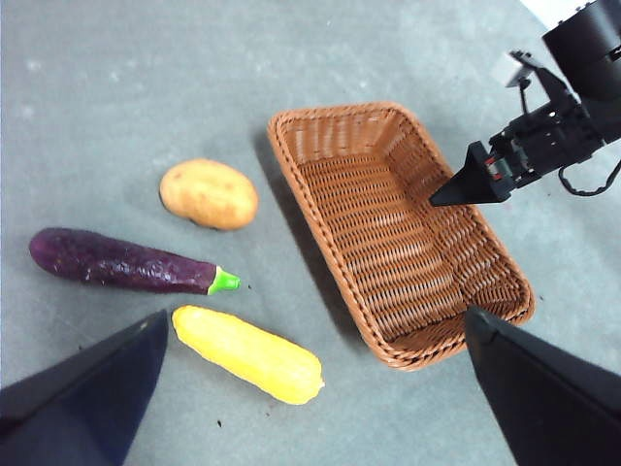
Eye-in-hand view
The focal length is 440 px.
Query: Camera-to-spot at <560, 56> range?
(A) 56 centimetres (B) 37 centimetres
Result: B
Query: Camera-to-glossy purple eggplant seen at <121, 263> range?
(A) 36 centimetres (B) 24 centimetres (C) 83 centimetres (D) 55 centimetres
Result: A
Query: Camera-to-spot at <75, 297> range?
(A) 72 centimetres (B) 37 centimetres (C) 102 centimetres (D) 52 centimetres
Result: B
Query: Camera-to-spot at <333, 319> range?
(A) 43 centimetres (B) 30 centimetres
Result: A
Query: Camera-to-spot at <454, 139> range?
(A) 32 centimetres (B) 64 centimetres (C) 126 centimetres
Result: B
Query: Camera-to-spot at <416, 341> range?
(A) 80 centimetres (B) 40 centimetres (C) 20 centimetres (D) 159 centimetres
Result: B
